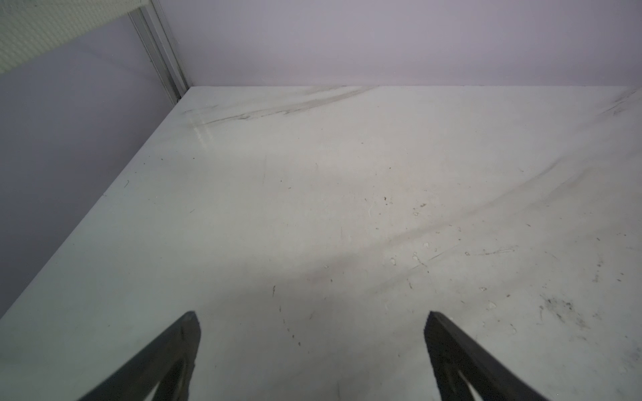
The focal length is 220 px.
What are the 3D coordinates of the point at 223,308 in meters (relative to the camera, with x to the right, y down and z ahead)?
(-0.068, 0.077, 0.167)

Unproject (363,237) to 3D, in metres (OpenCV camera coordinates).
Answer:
(0.041, 0.032, 0.198)

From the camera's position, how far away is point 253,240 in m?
0.200

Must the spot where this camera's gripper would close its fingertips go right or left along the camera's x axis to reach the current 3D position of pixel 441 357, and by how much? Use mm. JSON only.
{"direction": "right", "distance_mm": 48}

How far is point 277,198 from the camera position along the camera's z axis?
0.751 feet

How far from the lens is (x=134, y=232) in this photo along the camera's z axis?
0.212 metres

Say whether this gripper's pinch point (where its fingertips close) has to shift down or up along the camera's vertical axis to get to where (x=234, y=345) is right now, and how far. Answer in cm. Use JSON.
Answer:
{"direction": "down", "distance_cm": 4.3}

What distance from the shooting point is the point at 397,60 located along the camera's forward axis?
0.359m

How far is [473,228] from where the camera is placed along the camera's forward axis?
0.652 ft

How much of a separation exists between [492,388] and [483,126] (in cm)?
30.8

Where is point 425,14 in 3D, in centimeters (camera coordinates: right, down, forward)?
(15.3, -24.0, 31.5)

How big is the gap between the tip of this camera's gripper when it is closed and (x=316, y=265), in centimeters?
8.8

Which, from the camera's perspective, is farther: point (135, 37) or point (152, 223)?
point (135, 37)

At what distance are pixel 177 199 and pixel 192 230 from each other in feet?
0.151

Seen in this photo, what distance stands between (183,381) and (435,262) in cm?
17.6

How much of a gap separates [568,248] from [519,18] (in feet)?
1.003

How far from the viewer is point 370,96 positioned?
34.2 centimetres

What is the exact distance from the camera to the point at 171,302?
0.171 meters

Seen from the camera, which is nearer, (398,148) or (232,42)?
(398,148)

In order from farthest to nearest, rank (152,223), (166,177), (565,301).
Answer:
(166,177) → (152,223) → (565,301)

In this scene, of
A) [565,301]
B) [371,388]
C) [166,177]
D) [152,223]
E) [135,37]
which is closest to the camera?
[371,388]

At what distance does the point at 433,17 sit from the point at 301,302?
15.22 inches

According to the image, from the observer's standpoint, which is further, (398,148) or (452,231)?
(398,148)

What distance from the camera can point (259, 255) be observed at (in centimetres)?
19.1

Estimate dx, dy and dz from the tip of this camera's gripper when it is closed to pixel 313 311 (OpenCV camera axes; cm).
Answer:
(-0.2, 2.7, 6.7)

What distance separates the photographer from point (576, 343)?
14.5cm

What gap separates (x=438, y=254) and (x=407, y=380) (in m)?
0.089
